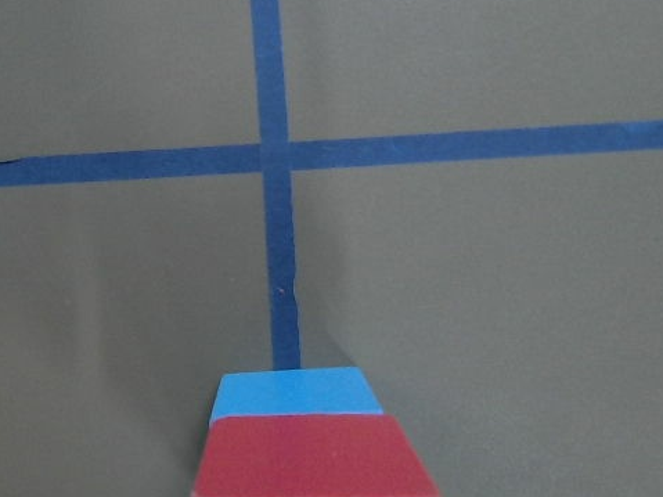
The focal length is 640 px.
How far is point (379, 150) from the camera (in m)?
0.225
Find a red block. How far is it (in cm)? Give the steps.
Position in the image: (278, 474)
Opposite edges: (198, 473), (427, 473)
Size in pixels = 427 − 198 = 229 px
True size ≈ 5.1 cm
Depth = focal length × true size / size in pixels = 640 × 5.1 / 229 = 14.3 cm
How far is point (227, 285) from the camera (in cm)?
22.7
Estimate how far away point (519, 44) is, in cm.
22.4
